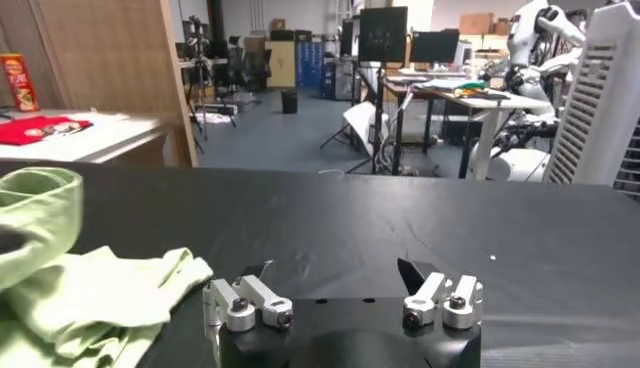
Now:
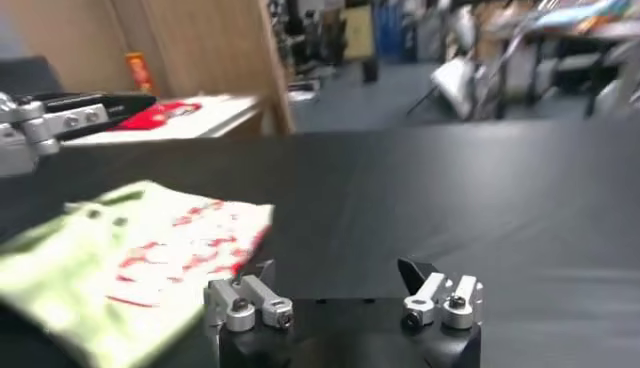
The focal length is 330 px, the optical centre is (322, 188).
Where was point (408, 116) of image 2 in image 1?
[320, 150]
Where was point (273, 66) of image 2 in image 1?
[178, 89]
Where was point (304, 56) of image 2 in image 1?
[225, 79]
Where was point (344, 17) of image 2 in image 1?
[269, 48]
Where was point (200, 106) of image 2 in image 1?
[89, 124]
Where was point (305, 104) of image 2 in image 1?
[222, 127]
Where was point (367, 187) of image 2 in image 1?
[239, 229]
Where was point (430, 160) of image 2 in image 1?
[302, 206]
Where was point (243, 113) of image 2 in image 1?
[141, 136]
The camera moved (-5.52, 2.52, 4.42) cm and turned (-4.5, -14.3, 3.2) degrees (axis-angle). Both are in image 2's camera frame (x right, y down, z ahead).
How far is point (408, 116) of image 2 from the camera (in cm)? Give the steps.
Match in image 1: (320, 150)
Lens distortion: small
With the camera's turn undone = (320, 150) rotated by (4.5, 14.3, -3.2) degrees = (401, 120)
Shift in x = 401 - 408 = -7 px, too small to triangulate
Estimated depth ~ 332.1 cm
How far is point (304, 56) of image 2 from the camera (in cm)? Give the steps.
Match in image 1: (225, 79)
Lens distortion: small
With the camera's turn undone = (225, 79) rotated by (4.5, 14.3, -3.2) degrees = (302, 58)
Shift in x = 302 - 304 = -2 px, too small to triangulate
Estimated depth ~ 630.6 cm
